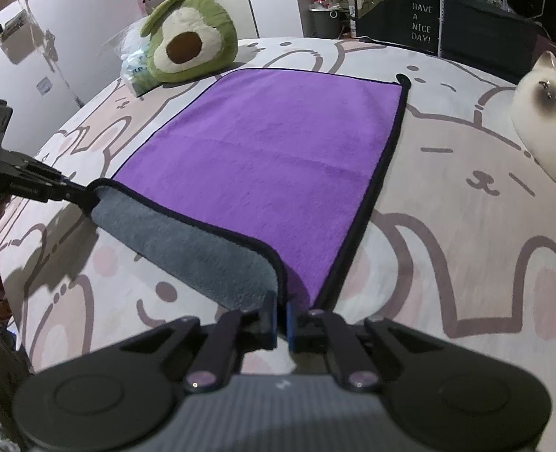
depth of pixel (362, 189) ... 207 millimetres
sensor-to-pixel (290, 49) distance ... 427 millimetres
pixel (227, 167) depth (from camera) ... 251 millimetres
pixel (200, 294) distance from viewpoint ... 185 millimetres
